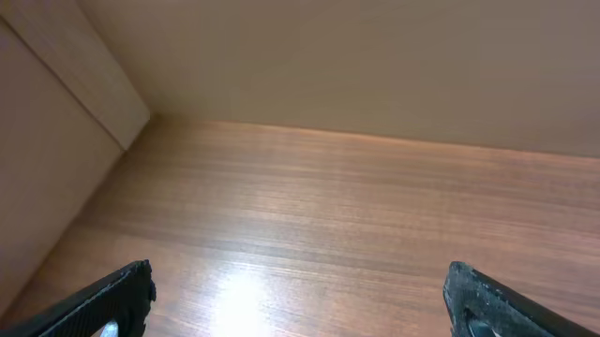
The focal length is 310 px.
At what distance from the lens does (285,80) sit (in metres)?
0.52

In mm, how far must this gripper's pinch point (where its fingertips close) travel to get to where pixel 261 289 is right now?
361

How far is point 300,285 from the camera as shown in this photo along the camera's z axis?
0.42 meters

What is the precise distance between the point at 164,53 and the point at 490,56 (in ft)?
1.69

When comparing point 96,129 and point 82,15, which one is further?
point 96,129

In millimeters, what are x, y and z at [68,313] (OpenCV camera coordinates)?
(-48, 30, 63)

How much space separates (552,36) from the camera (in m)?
0.35

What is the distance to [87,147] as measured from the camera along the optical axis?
55.4 cm

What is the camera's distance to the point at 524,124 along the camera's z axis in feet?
1.48

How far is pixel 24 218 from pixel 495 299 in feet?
2.05

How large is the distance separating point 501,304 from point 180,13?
531 mm

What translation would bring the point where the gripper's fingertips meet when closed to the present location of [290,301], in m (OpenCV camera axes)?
(-0.013, 0.146, 0.315)

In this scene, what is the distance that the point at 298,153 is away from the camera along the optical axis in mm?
568

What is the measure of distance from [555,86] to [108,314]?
1.694 ft

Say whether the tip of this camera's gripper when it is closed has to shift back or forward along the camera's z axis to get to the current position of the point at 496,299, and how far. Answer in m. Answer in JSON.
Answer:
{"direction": "back", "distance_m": 0.025}

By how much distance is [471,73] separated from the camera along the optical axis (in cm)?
41.1

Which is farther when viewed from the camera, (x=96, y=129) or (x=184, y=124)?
(x=184, y=124)

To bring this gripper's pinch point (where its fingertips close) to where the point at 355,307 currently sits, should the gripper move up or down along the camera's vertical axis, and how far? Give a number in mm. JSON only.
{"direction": "down", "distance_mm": 146}

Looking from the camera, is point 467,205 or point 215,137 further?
point 215,137

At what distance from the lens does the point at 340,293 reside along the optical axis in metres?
0.41

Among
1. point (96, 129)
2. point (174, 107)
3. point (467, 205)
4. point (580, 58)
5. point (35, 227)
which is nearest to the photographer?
point (580, 58)

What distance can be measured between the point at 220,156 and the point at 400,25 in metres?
0.39

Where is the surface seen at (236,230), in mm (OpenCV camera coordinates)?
(-103, 99, 489)

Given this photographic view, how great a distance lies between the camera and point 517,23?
13.67 inches

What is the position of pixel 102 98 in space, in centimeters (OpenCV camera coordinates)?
(-37.2, -13.3, 56.7)

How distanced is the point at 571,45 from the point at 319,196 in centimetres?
37.4

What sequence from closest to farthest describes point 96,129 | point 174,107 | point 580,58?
point 580,58
point 96,129
point 174,107
